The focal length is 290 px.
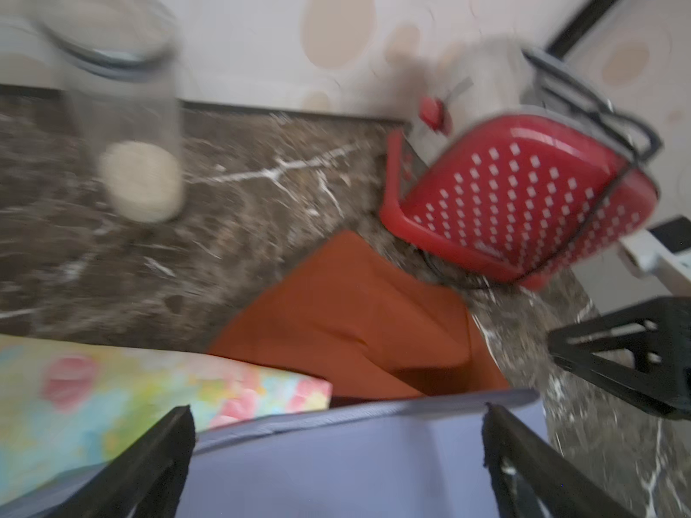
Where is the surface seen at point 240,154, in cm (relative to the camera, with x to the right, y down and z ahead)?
(-12.7, -11.8, 34.5)

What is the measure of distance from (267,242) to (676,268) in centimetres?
35.9

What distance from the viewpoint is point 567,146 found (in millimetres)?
262

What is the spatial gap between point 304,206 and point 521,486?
309mm

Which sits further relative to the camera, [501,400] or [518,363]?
[518,363]

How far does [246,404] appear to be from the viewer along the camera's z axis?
8.56 inches

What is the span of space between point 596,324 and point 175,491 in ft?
0.95

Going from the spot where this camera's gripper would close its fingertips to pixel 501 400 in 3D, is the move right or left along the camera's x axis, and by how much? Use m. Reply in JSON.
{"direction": "right", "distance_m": 0.137}

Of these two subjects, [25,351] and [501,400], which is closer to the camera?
[25,351]

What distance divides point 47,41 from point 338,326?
251mm

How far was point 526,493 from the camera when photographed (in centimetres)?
8.1

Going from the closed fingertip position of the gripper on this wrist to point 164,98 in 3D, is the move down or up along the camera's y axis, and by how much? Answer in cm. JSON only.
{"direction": "up", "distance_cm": 14.9}

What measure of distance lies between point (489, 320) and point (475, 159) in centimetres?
21.1

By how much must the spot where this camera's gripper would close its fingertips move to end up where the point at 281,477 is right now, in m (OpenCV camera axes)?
(-0.044, 0.097, 0.112)

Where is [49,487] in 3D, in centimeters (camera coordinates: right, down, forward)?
(-18.0, 13.0, 17.0)

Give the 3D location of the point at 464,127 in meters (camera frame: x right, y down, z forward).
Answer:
(0.116, -0.121, 0.287)

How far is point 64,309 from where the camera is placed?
21.4cm

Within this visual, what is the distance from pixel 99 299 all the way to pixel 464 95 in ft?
1.24

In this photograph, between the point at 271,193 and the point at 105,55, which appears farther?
the point at 271,193

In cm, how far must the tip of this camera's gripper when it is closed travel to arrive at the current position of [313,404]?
15.3

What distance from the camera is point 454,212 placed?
1.095 ft

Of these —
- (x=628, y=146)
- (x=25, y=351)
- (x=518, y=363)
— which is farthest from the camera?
(x=518, y=363)

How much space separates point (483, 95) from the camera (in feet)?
0.94

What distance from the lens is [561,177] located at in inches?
11.03

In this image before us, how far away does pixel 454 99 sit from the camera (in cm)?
31.4

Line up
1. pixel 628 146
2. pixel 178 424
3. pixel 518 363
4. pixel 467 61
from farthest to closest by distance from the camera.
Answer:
pixel 518 363
pixel 467 61
pixel 628 146
pixel 178 424

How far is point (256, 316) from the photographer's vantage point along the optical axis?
0.24 meters
